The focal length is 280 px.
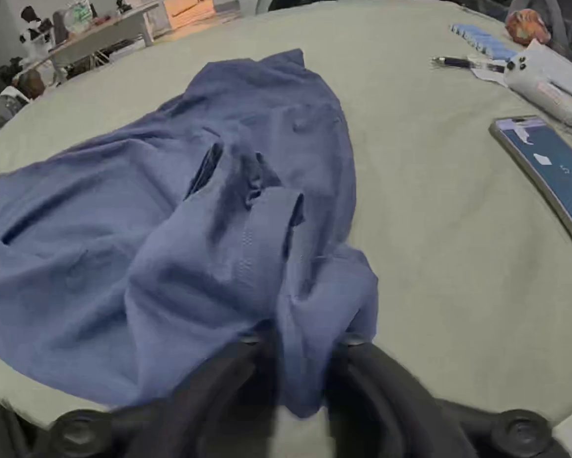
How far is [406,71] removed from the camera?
293mm

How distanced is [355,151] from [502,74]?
10.93 inches

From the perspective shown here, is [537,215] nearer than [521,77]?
Yes

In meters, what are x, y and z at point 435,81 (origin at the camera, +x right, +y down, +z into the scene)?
(0.176, -0.171, 0.268)

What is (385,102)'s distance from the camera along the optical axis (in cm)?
25.3

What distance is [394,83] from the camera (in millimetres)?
277

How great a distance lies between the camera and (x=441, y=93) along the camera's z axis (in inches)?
9.84

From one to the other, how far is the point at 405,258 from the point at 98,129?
1.508 ft

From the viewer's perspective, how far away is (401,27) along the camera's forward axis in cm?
43.2

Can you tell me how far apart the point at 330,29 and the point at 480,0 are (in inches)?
36.08

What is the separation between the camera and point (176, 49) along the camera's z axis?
0.642 m

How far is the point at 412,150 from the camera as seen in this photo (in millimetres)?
206

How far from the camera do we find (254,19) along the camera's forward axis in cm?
72.6

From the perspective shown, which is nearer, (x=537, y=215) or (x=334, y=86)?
(x=537, y=215)

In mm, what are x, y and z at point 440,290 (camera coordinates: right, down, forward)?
(85, 36, 140)

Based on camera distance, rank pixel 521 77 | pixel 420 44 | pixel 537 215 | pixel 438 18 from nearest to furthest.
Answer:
pixel 537 215
pixel 521 77
pixel 420 44
pixel 438 18

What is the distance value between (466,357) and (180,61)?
68.4 cm

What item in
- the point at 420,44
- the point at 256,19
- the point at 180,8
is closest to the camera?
the point at 420,44

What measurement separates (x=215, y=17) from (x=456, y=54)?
5.619 meters

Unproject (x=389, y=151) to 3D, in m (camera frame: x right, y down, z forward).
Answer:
(0.084, -0.062, 0.210)

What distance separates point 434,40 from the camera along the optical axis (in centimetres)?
36.5

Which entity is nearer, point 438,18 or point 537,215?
point 537,215

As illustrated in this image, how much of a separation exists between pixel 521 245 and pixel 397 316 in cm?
9.8
